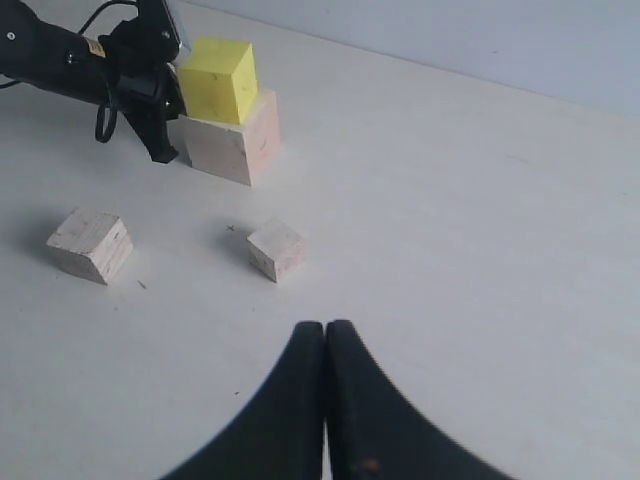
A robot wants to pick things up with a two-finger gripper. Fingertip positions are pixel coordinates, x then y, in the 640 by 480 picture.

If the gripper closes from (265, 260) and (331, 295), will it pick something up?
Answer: No

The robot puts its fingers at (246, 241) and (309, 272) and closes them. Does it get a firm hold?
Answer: Yes

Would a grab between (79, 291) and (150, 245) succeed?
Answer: No

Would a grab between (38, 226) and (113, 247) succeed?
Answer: No

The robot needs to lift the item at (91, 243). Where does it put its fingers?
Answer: [[47, 254], [141, 244]]

